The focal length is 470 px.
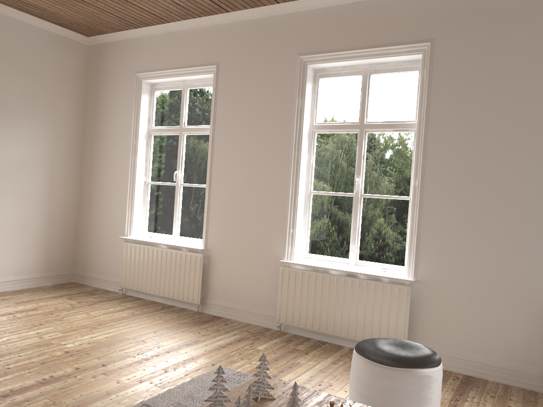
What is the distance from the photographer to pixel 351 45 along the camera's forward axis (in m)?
4.16

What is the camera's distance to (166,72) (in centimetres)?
529

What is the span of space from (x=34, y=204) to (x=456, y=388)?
4.80 m

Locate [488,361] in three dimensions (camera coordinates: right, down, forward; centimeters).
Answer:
(163, 118, 353)

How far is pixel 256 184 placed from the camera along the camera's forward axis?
4.63m

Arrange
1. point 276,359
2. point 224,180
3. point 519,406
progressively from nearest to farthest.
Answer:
point 519,406 → point 276,359 → point 224,180

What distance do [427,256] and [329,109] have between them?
5.42 ft

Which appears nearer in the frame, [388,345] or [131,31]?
[388,345]

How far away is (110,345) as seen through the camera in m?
3.71

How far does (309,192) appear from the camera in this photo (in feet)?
14.9

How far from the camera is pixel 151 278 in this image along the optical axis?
17.1 ft

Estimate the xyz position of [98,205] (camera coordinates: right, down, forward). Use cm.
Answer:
(-213, 2, 581)

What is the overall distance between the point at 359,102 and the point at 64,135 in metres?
3.65

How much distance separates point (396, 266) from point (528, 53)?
1947 millimetres

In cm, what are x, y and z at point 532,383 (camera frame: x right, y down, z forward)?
(187, 130, 337)

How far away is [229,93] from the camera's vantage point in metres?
4.83

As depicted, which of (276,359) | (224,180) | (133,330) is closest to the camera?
(276,359)

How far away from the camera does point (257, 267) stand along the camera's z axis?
4.60m

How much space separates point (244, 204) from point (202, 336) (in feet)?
4.38

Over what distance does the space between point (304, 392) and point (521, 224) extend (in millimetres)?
2153

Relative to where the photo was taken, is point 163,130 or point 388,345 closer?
point 388,345

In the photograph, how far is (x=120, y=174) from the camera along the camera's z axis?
5625 millimetres

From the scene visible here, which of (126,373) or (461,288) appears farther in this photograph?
(461,288)
